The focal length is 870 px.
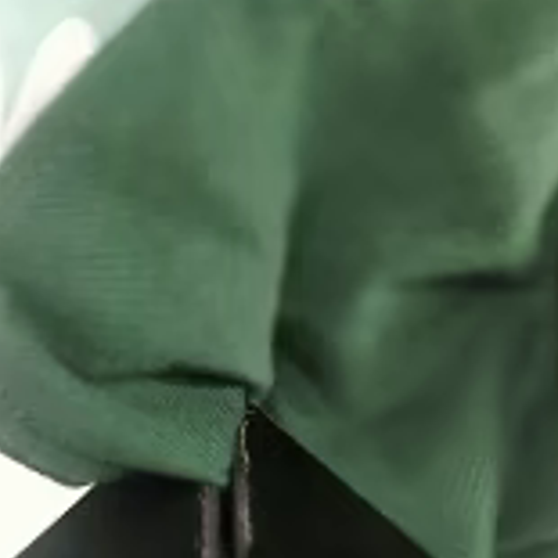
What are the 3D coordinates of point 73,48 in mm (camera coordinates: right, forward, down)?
(-33, 139, -37)

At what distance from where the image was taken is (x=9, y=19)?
129mm

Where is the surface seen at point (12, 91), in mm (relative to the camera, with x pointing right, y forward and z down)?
(-42, 135, -29)

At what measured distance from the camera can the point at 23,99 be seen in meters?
0.137

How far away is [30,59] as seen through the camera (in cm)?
13.5

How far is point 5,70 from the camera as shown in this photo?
132 millimetres

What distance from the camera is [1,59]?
131 millimetres

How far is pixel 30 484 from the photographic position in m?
0.181

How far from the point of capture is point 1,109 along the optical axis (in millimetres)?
135

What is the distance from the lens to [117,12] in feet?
0.466

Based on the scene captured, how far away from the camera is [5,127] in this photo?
137mm
